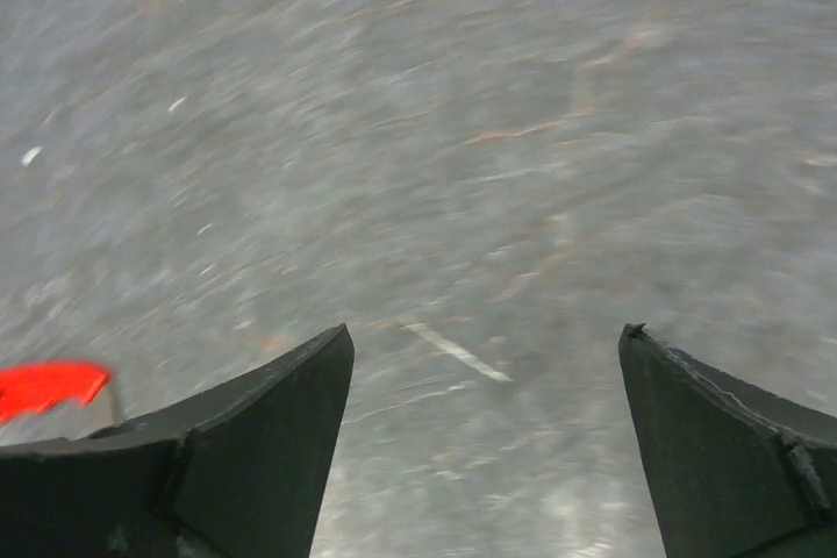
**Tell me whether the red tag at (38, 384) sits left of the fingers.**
Yes.

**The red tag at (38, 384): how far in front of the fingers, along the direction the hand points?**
51 mm.

